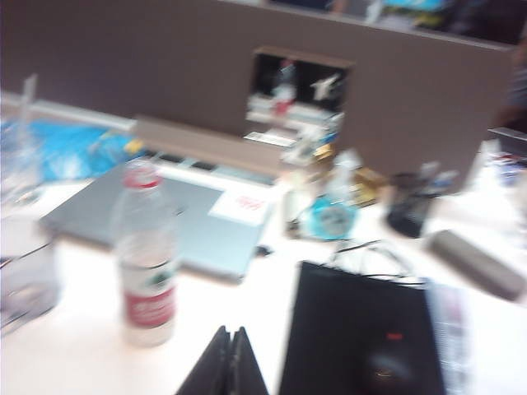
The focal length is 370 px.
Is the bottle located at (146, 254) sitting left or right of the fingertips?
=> Left.
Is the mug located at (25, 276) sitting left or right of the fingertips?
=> Left.
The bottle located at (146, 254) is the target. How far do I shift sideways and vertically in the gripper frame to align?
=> 4.5 inches to the left, then 6.2 inches down.
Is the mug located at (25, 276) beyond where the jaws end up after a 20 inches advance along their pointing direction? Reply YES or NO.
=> NO.
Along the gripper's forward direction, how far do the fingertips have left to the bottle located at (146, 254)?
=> Around 8.6 inches.
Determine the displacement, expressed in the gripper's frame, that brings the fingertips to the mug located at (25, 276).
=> 10.7 inches to the left, then 8.6 inches down, then 9.8 inches forward.
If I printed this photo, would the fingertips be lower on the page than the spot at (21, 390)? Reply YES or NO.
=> NO.
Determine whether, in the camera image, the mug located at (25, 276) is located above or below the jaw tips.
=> Above.
